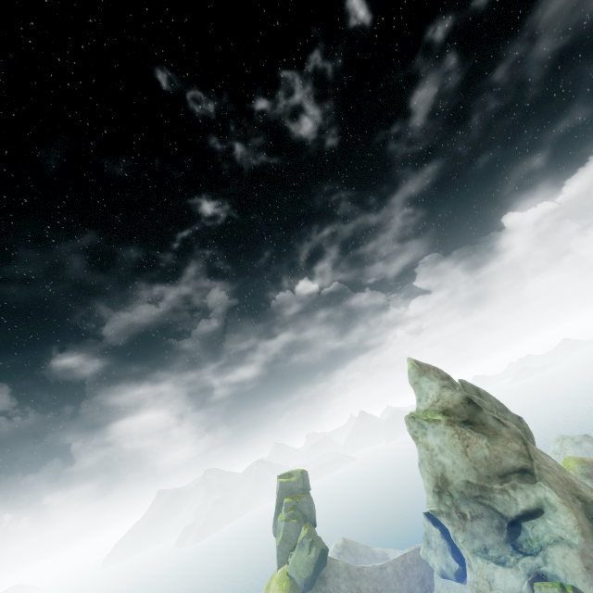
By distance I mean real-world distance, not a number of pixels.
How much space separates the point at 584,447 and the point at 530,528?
49.6 metres

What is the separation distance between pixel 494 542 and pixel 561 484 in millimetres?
9033

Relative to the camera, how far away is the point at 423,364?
43750 millimetres

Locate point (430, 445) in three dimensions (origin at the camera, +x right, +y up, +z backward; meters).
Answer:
(16.54, -18.37, -36.62)

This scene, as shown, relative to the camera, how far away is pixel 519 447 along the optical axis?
32.5 meters

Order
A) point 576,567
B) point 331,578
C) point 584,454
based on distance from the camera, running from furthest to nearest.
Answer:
point 584,454 → point 331,578 → point 576,567

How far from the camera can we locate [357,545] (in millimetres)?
69812

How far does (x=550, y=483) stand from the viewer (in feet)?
97.3

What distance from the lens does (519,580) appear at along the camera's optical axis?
1045 inches

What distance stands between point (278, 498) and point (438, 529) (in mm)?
30408

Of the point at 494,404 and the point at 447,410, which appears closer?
the point at 447,410

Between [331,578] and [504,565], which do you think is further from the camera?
[331,578]

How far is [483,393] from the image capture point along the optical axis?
4662 centimetres

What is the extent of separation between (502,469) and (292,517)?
1667 inches

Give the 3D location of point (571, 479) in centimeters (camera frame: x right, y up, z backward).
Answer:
(2814, -1875, -3038)

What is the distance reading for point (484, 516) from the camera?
104 ft

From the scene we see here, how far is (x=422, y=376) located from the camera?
41.5 metres

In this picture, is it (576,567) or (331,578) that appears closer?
(576,567)

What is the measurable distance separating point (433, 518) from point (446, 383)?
2549 cm

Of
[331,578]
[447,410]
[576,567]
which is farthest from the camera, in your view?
[331,578]

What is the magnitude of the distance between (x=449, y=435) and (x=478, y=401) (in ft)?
27.7

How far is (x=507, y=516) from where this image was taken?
30.5m

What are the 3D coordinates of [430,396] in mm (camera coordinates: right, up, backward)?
(17667, -13144, -39125)
